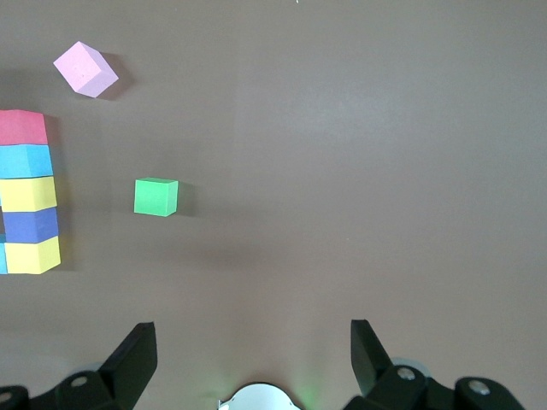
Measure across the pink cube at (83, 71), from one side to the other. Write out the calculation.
Real span ~ 7.3 cm
Edges: (69, 83), (101, 57)
Apparent span = sqrt((101 - 69)**2 + (83 - 57)**2) = 41 px
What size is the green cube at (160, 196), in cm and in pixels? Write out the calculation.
Real span ~ 7.5 cm
Edges: (135, 195), (177, 198)
Apparent span = sqrt((177 - 135)**2 + (198 - 195)**2) = 42 px
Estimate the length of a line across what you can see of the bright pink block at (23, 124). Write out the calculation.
Real span ~ 6.0 cm
Edges: (23, 110), (23, 143)
Apparent span = 143 - 110 = 33 px
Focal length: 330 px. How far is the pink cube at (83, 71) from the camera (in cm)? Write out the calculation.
Depth = focal length * real span / apparent span = 330 * 7.3 / 41 = 58.8 cm
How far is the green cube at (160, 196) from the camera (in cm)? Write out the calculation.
Depth = focal length * real span / apparent span = 330 * 7.5 / 42 = 58.9 cm
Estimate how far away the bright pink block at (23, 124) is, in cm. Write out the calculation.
Depth = focal length * real span / apparent span = 330 * 6.0 / 33 = 60.0 cm
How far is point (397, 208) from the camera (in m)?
0.650
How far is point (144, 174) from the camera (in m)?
0.647
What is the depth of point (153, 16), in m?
0.598
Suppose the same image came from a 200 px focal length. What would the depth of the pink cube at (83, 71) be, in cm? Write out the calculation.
Depth = focal length * real span / apparent span = 200 * 7.3 / 41 = 35.6 cm
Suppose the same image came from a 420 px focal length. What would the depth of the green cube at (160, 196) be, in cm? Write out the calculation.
Depth = focal length * real span / apparent span = 420 * 7.5 / 42 = 75.0 cm
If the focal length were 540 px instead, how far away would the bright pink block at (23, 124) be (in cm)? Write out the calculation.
Depth = focal length * real span / apparent span = 540 * 6.0 / 33 = 98.2 cm
